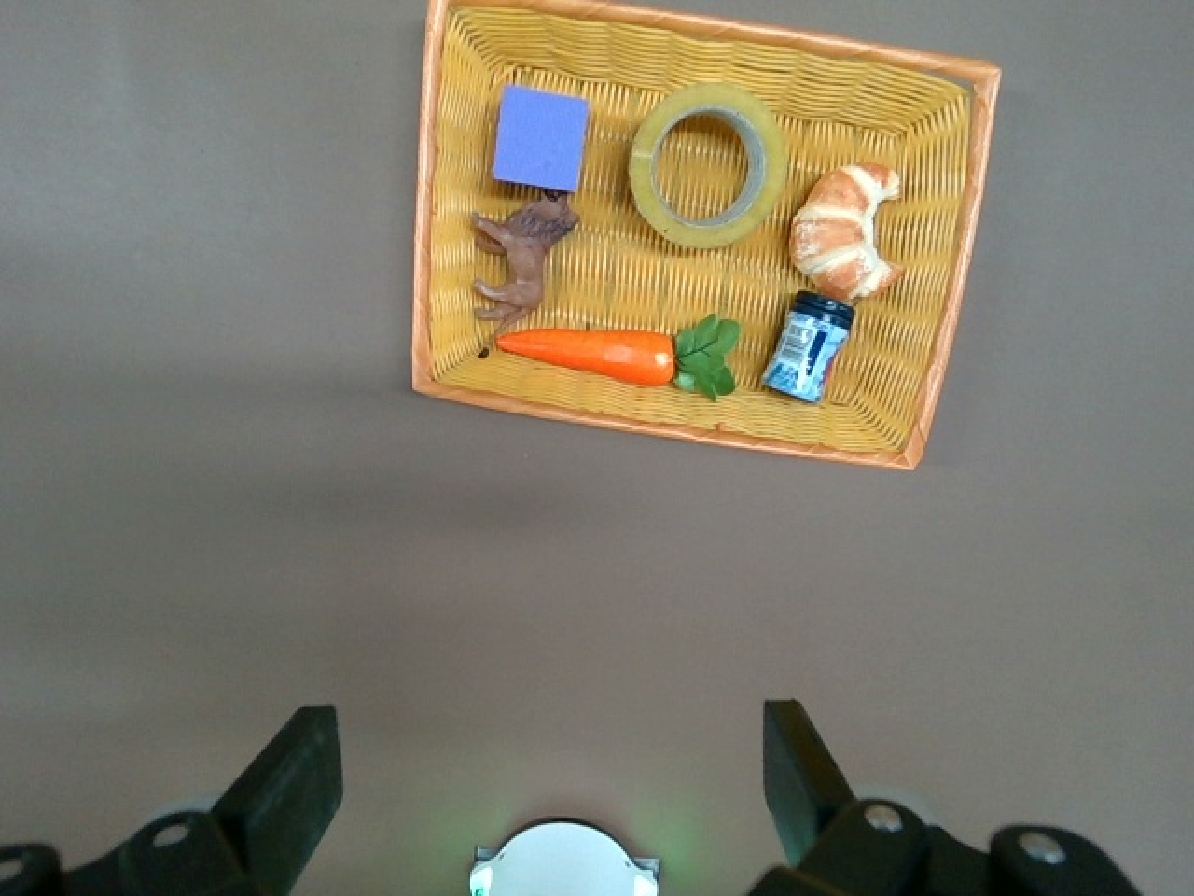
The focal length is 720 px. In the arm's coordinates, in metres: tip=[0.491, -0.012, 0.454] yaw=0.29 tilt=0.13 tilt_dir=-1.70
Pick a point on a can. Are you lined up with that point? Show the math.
Can: at (818, 322)
Spot straight below the gripper: (608, 410)
Gap right in the image ≈ 0.158 m
Gap up in the image ≈ 0.064 m
Image right, in the arm's axes = (cos(yaw), sin(yaw)) = (cos(0.29), sin(0.29)) = (0.958, 0.286)
Image up, in the arm's axes = (-sin(yaw), cos(yaw)) = (-0.286, 0.958)
Move = gap right * image right + gap up * image up = 0.158 * (0.958, 0.286) + 0.064 * (-0.286, 0.958) = (0.133, 0.106) m
Target = tip + move = (0.491, -0.012) + (0.133, 0.106) = (0.624, 0.094) m
Length of the move = sqrt(0.133^2 + 0.106^2) = 0.170 m
Lined up (within 0.02 m)? 0.170 >= 0.02, so no
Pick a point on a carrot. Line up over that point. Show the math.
Carrot: at (631, 355)
Spot straight below the gripper: (608, 410)
Gap right in the image ≈ 0.018 m
Gap up in the image ≈ 0.039 m
Image right, in the arm's axes = (cos(yaw), sin(yaw)) = (cos(0.29), sin(0.29)) = (0.958, 0.286)
Image up, in the arm's axes = (-sin(yaw), cos(yaw)) = (-0.286, 0.958)
Move = gap right * image right + gap up * image up = 0.018 * (0.958, 0.286) + 0.039 * (-0.286, 0.958) = (0.006, 0.043) m
Target = tip + move = (0.491, -0.012) + (0.006, 0.043) = (0.497, 0.031) m
Length of the move = sqrt(0.006^2 + 0.043^2) = 0.043 m
Lined up before the move (within 0.02 m)? 0.043 >= 0.02, so no
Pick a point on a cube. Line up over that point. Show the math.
Cube: at (541, 126)
Spot straight below the gripper: (608, 410)
Gap right in the image ≈ -0.042 m
Gap up in the image ≈ 0.201 m
Image right, in the arm's axes = (cos(yaw), sin(yaw)) = (cos(0.29), sin(0.29)) = (0.958, 0.286)
Image up, in the arm's axes = (-sin(yaw), cos(yaw)) = (-0.286, 0.958)
Move = gap right * image right + gap up * image up = -0.042 * (0.958, 0.286) + 0.201 * (-0.286, 0.958) = (-0.098, 0.181) m
Target = tip + move = (0.491, -0.012) + (-0.098, 0.181) = (0.393, 0.169) m
Length of the move = sqrt((-0.098)^2 + 0.181^2) = 0.206 m
Lined up before the move (within 0.02 m)? 0.206 >= 0.02, so no
